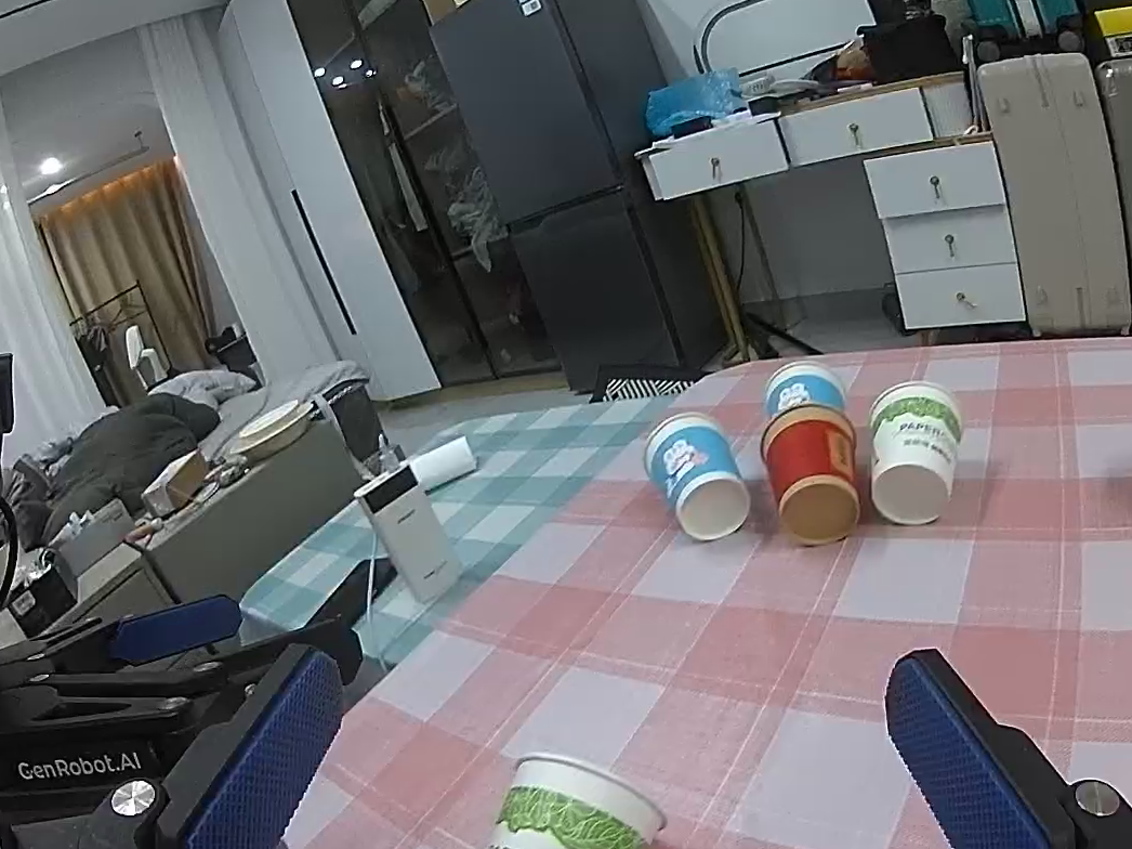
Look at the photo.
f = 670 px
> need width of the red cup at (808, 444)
6.1 cm
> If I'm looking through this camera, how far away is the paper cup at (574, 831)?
23.5 cm
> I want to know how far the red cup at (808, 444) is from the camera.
45.0 cm
